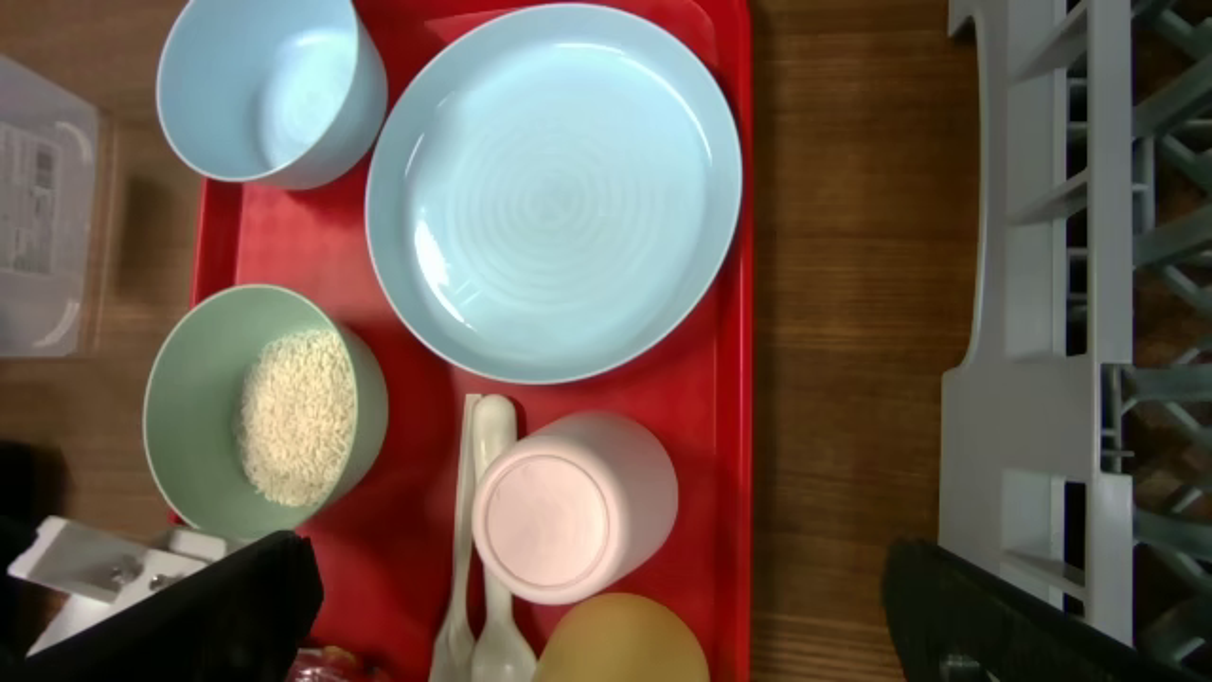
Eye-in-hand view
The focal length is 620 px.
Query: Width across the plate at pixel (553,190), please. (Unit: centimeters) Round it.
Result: Measured across, the plate at pixel (553,190) comes to 19 cm.
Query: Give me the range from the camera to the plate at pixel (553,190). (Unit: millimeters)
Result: Relative to the camera, the plate at pixel (553,190) sits at a depth of 309 mm.
